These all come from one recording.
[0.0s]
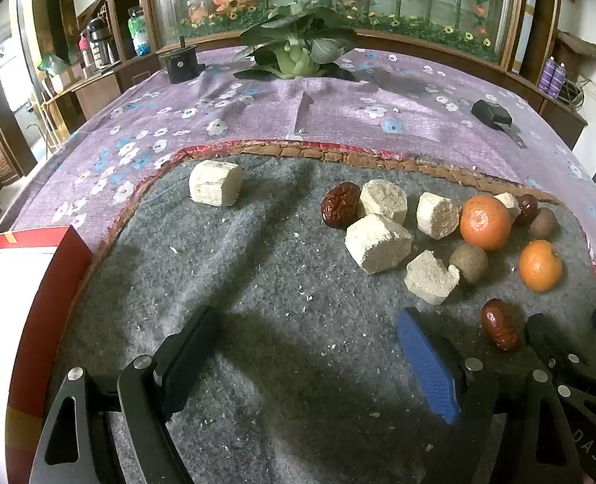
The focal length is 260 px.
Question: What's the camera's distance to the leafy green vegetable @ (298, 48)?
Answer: The leafy green vegetable @ (298, 48) sits about 26.6 cm away.

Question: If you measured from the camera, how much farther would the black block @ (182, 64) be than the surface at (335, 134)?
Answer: The black block @ (182, 64) sits 13.2 cm further back.

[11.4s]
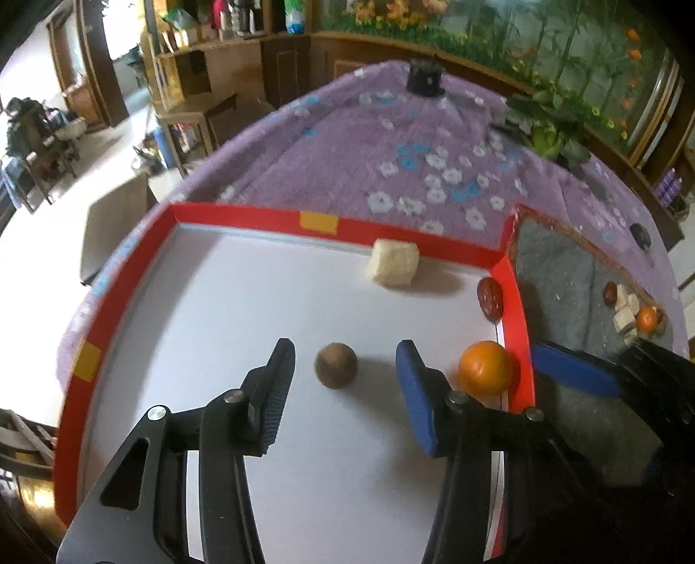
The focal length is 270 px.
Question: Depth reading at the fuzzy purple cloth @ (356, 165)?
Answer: 24.4 cm or so.

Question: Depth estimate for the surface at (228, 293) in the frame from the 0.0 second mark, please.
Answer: About 12.3 cm.

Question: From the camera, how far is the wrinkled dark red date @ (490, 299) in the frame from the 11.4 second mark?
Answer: Roughly 15.9 cm.

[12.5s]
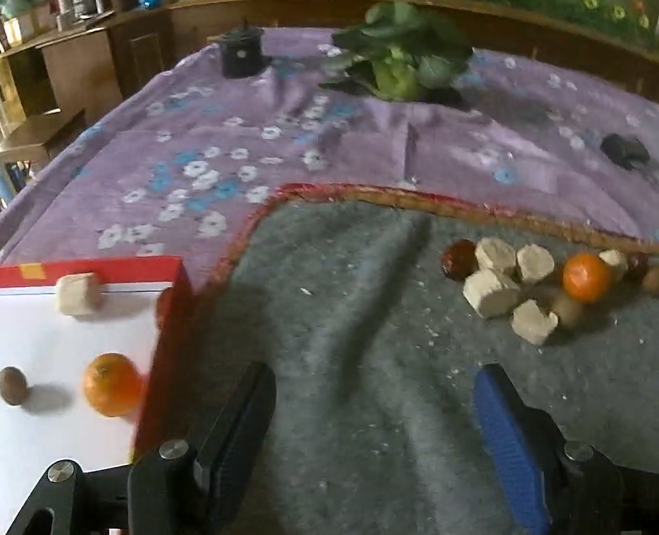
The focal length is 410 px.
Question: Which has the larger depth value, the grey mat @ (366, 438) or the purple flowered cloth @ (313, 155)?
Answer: The purple flowered cloth is further.

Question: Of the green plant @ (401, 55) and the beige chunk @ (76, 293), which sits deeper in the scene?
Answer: The green plant lies farther out.

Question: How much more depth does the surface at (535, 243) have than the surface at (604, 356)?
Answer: Around 6.2 cm, I think.

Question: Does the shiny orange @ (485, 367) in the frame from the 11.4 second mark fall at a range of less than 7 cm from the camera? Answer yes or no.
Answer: No

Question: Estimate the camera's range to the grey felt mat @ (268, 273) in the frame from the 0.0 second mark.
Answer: Its depth is about 13.0 cm.

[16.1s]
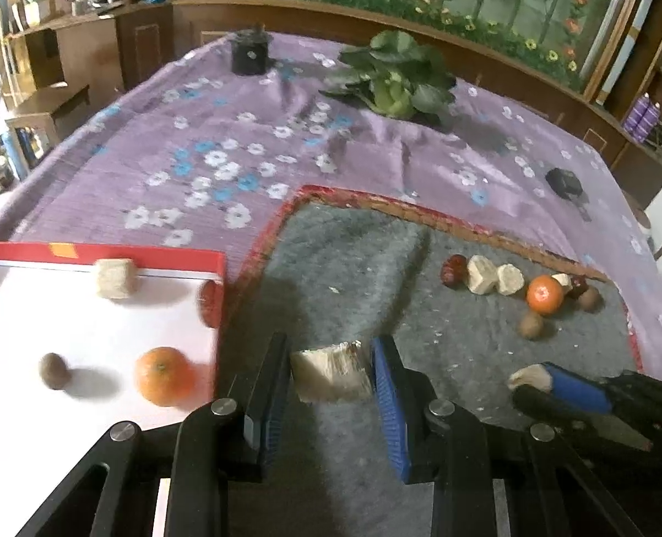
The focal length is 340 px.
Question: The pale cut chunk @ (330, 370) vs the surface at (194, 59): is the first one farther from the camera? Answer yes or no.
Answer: No

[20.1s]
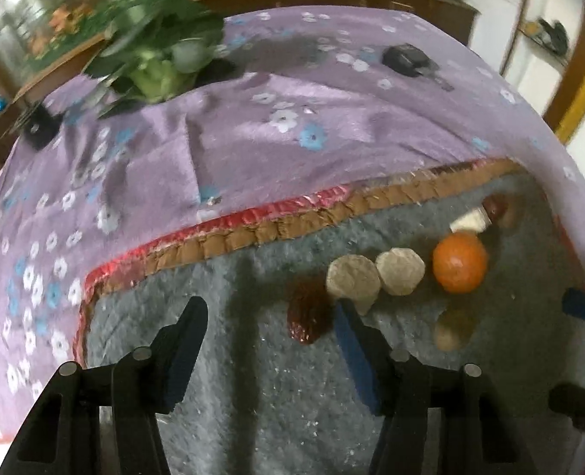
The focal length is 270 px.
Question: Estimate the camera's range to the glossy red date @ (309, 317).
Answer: 12.2 cm.

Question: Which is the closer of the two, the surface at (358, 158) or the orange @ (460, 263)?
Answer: Closer: the orange @ (460, 263)

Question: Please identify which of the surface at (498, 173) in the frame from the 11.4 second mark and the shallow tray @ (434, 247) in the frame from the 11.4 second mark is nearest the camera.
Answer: The shallow tray @ (434, 247) in the frame from the 11.4 second mark, by the look of it.

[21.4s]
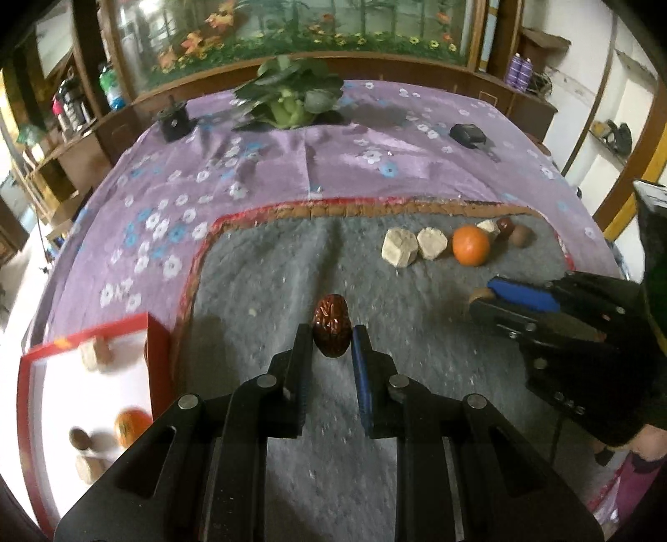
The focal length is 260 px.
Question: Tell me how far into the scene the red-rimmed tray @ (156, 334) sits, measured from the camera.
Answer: It's 15.0 cm away.

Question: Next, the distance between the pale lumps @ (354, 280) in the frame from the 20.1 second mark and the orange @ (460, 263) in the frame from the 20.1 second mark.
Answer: My estimate is 5.8 cm.

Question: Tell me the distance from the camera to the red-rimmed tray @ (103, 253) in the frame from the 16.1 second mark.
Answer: Its depth is about 20.1 cm.

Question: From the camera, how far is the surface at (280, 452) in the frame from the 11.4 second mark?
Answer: It's roughly 11.1 cm from the lens.

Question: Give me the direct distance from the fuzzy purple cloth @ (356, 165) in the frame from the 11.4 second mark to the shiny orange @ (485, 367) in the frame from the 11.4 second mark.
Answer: Estimated: 21.1 cm.

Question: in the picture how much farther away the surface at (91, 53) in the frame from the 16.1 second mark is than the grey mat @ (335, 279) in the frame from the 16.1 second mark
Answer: It's 72.9 cm deeper.

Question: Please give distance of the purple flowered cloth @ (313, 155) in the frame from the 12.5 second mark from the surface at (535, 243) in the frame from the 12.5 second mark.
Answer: Roughly 20.3 cm.

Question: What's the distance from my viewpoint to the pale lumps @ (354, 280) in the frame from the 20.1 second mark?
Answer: 12.5 cm or so.

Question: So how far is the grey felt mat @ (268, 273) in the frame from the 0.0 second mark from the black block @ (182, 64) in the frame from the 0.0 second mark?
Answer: About 43.3 cm apart.

